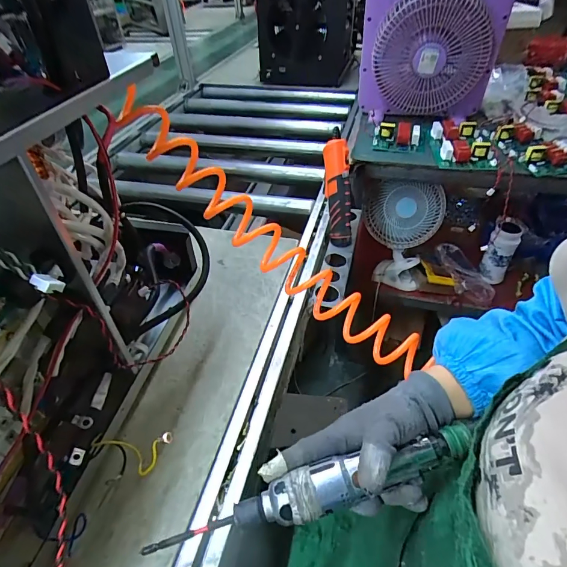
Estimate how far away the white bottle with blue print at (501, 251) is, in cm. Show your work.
Opposite edges: (514, 220), (486, 281)
True size across the view ≈ 19.4 cm
Apparent size = √((514 - 486)² + (281 - 220)²) = 67 px
Focal length ≈ 370 px
Distance from the camera = focal length · true size / apparent size = 370 · 19.4 / 67 = 107.1 cm
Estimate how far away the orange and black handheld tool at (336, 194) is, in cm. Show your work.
Opposite edges: (335, 127), (343, 247)
True size across the view ≈ 22.7 cm
Apparent size = √((343 - 335)² + (247 - 127)²) = 120 px
Distance from the camera = focal length · true size / apparent size = 370 · 22.7 / 120 = 70.0 cm
